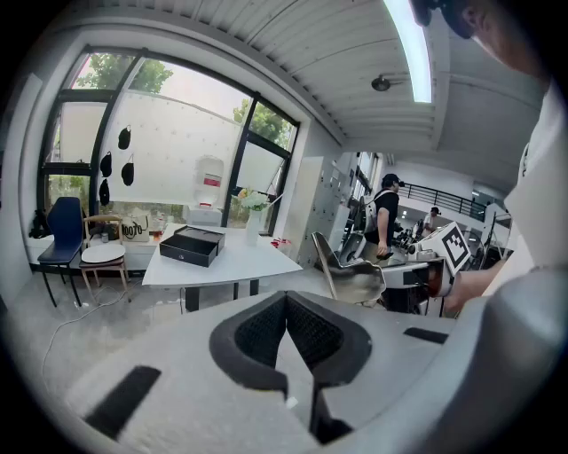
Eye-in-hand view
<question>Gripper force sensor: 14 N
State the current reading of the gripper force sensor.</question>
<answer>The gripper force sensor reads 14 N.</answer>
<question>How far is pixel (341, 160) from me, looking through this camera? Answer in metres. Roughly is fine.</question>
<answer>3.0 metres.</answer>
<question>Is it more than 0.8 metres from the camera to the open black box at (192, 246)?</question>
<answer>No.</answer>
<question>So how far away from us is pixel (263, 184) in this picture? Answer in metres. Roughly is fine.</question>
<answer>2.2 metres.</answer>
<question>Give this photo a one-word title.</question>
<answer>Workshop</answer>
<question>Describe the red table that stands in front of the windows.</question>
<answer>The table in front of the windows is white, not red.</answer>
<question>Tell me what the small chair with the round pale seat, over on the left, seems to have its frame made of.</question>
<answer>Its frame seems to be made of wood.</answer>
